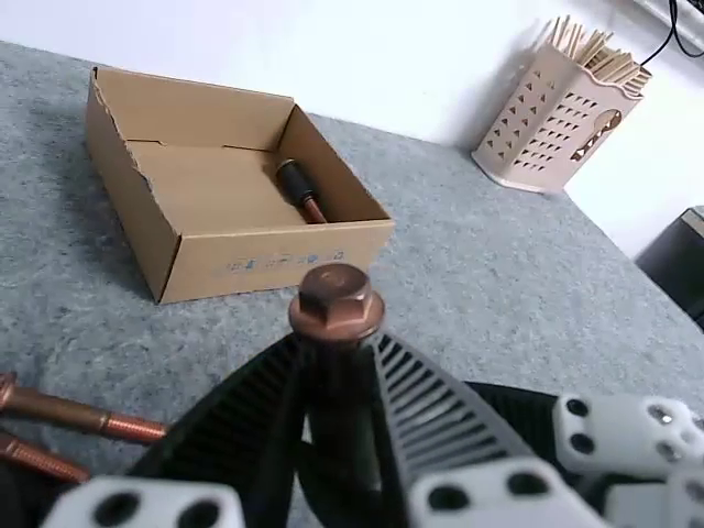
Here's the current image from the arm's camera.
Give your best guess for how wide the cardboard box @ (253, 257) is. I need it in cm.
16.2cm
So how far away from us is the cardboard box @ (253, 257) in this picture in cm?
27.3cm
